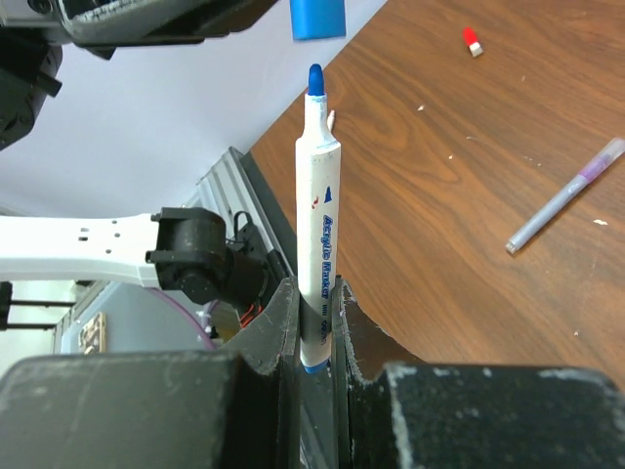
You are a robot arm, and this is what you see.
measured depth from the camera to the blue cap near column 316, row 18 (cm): 8.3
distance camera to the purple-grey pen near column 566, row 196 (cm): 30.5
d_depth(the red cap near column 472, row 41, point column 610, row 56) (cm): 9.1
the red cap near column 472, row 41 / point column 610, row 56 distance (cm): 13.9
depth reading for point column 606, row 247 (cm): 28.3
